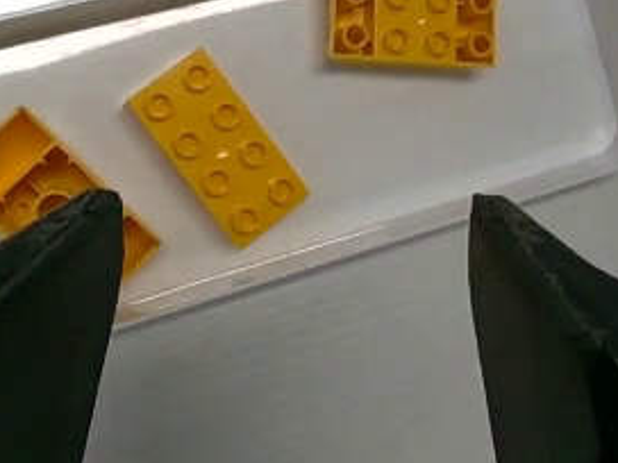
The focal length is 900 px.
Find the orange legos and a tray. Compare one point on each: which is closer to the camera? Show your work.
Orange legos: pixel (216, 146), depth ~ 30.2 cm
Tray: pixel (569, 105), depth ~ 35.8 cm
Depths: 30.2 < 35.8
Answer: orange legos
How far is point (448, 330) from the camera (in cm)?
34.2
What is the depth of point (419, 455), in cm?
33.6
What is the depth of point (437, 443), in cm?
33.8
